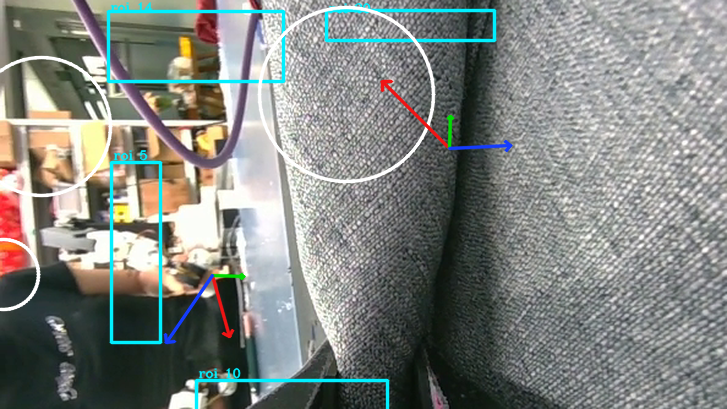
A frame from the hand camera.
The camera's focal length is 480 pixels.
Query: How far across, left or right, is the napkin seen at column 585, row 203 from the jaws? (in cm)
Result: Right 3.7cm.
